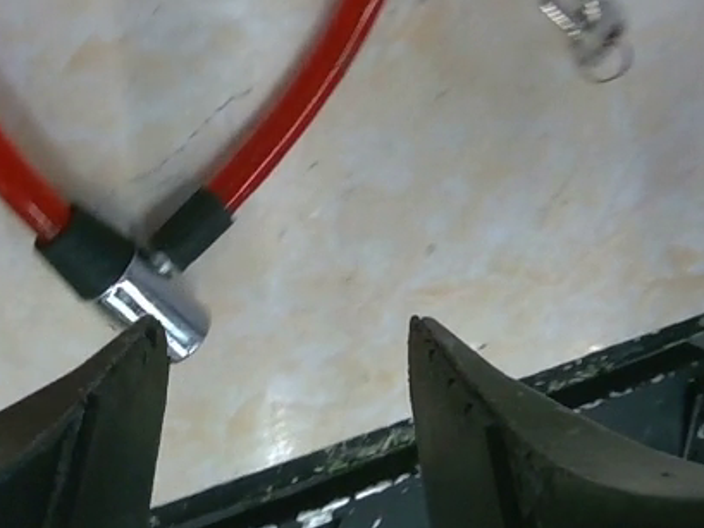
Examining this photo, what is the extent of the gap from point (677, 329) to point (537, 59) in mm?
208

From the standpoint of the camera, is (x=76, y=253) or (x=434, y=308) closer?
(x=76, y=253)

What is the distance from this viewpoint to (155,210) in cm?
22.0

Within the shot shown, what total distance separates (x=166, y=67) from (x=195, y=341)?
8.8 cm

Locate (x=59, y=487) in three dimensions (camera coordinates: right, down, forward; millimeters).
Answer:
(-35, 27, 78)

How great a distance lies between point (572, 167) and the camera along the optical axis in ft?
1.015

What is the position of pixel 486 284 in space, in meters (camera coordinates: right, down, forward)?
(0.060, 0.009, 0.311)

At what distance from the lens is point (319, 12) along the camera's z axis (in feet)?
0.727

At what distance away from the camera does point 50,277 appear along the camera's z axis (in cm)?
21.1

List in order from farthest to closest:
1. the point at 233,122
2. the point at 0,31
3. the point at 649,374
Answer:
the point at 649,374 > the point at 233,122 > the point at 0,31

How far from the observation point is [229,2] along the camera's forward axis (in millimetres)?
206

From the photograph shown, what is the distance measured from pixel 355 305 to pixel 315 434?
6.2cm

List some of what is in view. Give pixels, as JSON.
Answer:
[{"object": "small metal ring", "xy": [610, 64]}]

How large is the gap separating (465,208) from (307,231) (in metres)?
0.074

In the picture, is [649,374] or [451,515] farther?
[649,374]

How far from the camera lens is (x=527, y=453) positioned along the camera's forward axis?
0.262 ft

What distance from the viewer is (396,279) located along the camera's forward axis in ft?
0.931

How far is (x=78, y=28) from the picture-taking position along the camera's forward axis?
186 mm
